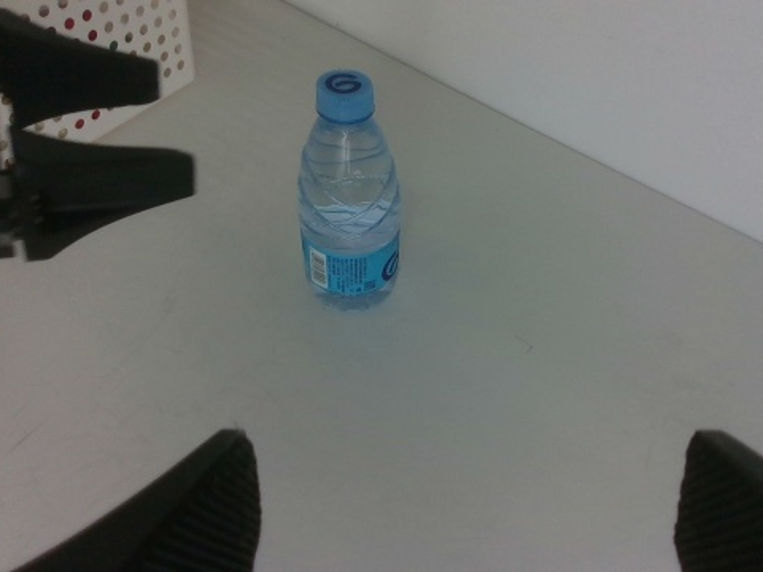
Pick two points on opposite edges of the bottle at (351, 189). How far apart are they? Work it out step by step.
Physical span ≈ 6.0 cm
Edge pixels: (299, 189), (398, 189)
Apparent span = 398 − 299 = 99 px
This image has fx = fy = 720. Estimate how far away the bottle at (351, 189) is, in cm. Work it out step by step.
Depth = focal length × physical span ÷ apparent span = 720 × 6.0 ÷ 99 = 43.6 cm
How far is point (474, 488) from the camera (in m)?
0.426
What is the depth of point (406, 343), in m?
0.496
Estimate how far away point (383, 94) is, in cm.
69.6
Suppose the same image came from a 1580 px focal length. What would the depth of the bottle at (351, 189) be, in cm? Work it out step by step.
Depth = focal length × physical span ÷ apparent span = 1580 × 6.0 ÷ 99 = 95.8 cm
